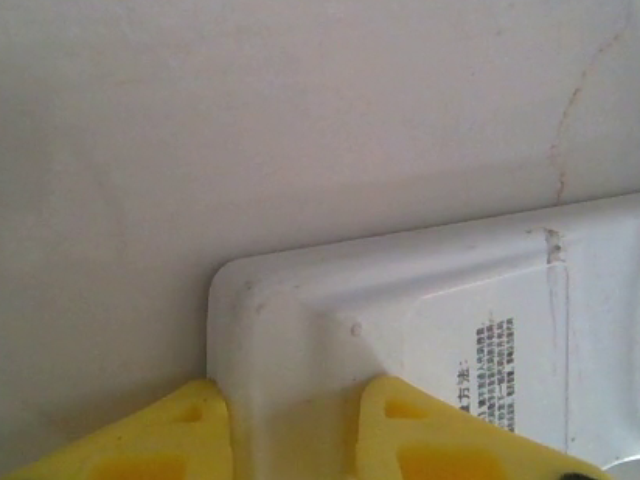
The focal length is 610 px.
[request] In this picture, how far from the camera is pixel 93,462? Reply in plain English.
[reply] Pixel 93,462 sits about 69 millimetres away.
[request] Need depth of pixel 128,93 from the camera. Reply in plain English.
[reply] Estimated at 83 millimetres.
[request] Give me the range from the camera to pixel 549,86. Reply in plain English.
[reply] About 130 millimetres.
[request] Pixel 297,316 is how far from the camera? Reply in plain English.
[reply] It's 86 millimetres away.
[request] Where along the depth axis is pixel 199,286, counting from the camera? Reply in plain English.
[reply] I'd estimate 93 millimetres.
